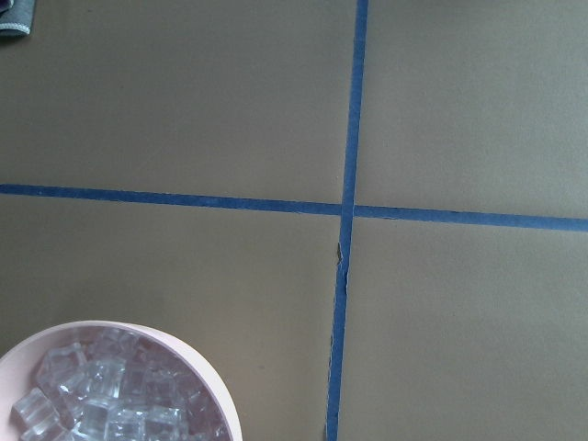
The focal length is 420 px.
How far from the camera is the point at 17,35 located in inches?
16.54

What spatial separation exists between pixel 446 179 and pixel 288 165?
0.448 feet

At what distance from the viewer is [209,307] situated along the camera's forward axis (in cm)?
37.6

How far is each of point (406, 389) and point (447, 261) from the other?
111mm

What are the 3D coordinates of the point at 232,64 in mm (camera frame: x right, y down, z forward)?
(-58, -143, 393)

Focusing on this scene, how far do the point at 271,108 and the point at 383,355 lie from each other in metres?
0.236

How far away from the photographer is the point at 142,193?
39.3cm

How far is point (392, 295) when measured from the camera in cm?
35.9

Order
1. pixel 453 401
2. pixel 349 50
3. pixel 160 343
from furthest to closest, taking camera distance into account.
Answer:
1. pixel 349 50
2. pixel 453 401
3. pixel 160 343

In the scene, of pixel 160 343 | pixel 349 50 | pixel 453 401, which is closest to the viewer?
pixel 160 343

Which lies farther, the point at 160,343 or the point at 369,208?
the point at 369,208

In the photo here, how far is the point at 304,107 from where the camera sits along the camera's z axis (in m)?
0.382

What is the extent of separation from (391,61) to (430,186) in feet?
0.384

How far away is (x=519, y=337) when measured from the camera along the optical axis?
0.345 meters

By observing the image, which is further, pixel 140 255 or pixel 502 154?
pixel 140 255

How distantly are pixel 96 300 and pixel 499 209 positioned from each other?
0.363 metres

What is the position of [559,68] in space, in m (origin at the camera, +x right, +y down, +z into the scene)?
(0.223, -0.127, 0.358)

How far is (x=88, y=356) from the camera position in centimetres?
32.6

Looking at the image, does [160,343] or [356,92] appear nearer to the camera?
[160,343]

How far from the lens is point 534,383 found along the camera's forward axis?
0.340 m

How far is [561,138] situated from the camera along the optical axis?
0.353 m

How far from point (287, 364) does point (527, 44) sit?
1.125 feet

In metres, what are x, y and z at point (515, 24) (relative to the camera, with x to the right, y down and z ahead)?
(0.190, -0.168, 0.365)
